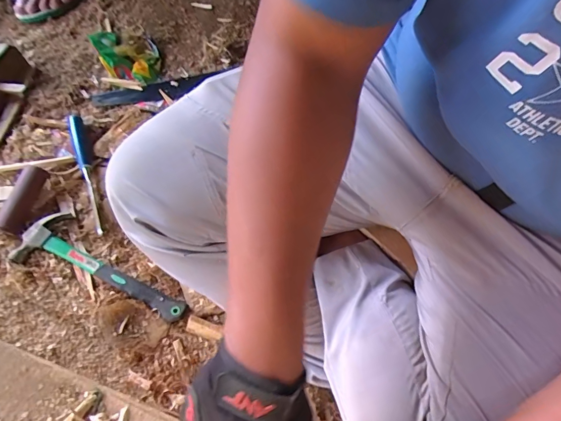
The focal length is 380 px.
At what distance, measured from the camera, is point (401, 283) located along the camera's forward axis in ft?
1.50

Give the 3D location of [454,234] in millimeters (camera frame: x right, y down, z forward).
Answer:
(168, 23, 370)

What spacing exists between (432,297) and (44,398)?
0.47 m

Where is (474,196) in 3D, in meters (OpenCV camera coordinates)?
(0.177, -0.012, 0.350)

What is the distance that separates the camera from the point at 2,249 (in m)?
0.57

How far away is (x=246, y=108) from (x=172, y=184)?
6.99 inches

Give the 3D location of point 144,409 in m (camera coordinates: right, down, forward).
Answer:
(-0.166, 0.243, 0.470)

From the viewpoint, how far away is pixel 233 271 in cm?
26.4

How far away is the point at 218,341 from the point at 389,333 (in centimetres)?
25.7

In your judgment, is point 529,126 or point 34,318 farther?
point 34,318

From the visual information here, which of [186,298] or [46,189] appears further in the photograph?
[46,189]

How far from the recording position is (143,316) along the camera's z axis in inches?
21.42

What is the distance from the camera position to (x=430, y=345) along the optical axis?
15.01 inches

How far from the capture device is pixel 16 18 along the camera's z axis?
0.85 metres

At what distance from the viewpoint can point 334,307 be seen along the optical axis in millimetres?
454

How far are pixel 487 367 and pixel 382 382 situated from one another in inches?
3.80

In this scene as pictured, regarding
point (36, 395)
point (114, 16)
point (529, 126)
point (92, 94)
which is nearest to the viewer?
point (529, 126)

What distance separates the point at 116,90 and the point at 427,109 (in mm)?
597

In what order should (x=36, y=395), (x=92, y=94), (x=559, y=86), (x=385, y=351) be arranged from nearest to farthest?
(x=559, y=86) → (x=385, y=351) → (x=36, y=395) → (x=92, y=94)

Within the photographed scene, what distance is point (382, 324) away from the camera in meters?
0.41

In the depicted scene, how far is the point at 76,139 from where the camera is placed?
657mm

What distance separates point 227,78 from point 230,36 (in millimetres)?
425

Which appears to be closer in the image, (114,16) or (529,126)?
(529,126)
